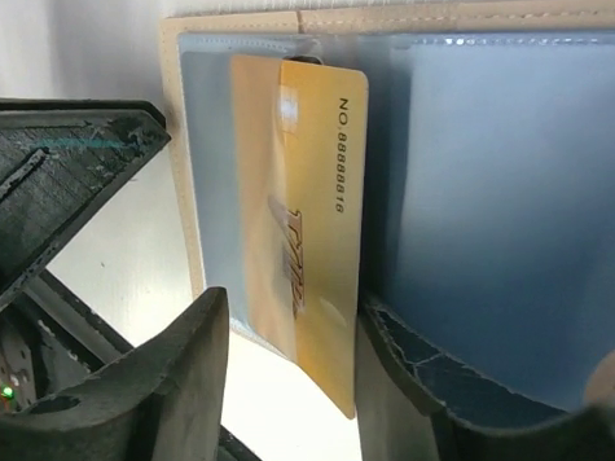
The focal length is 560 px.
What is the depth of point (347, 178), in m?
0.121
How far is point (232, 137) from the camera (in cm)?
16.0
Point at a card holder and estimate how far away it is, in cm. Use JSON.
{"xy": [545, 131], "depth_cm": 10.0}
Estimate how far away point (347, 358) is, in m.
0.135
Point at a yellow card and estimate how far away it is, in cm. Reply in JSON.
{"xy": [298, 101], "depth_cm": 12.9}
